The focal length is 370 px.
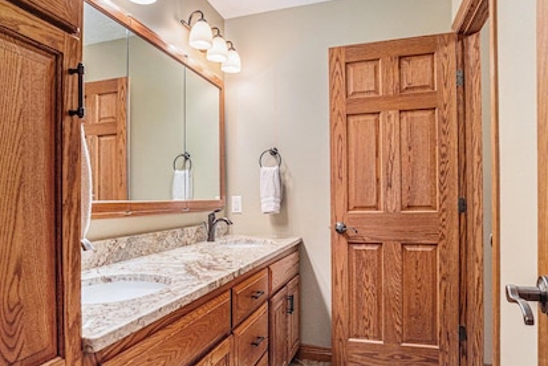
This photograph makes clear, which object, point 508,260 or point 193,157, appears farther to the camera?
point 193,157

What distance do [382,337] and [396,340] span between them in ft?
0.25

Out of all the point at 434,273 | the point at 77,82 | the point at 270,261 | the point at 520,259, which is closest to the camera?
the point at 77,82

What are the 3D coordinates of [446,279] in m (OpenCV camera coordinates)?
(1.02, 0.58, 2.29)

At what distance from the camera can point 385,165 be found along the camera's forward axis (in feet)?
7.84

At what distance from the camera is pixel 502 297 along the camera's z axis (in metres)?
1.44

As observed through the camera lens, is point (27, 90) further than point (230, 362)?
No

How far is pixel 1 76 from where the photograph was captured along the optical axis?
2.06 ft

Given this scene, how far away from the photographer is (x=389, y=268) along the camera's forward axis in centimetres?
237

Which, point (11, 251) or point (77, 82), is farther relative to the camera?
point (77, 82)

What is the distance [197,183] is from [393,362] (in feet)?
5.45

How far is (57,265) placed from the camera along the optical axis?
72 centimetres

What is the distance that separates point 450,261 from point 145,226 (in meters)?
1.77

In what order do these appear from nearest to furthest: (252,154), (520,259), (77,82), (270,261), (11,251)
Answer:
(11,251), (77,82), (520,259), (270,261), (252,154)

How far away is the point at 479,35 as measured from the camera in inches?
91.3

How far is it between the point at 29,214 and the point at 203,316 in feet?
2.33

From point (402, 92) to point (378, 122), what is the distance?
0.75 ft

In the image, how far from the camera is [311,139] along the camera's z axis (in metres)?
2.66

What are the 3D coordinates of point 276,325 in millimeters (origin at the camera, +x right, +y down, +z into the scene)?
(10, 801, 2074)

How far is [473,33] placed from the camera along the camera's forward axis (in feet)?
7.62

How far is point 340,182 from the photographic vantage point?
8.03 feet

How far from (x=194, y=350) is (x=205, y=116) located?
172 cm

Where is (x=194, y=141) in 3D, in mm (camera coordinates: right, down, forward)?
(-520, -267, 2403)
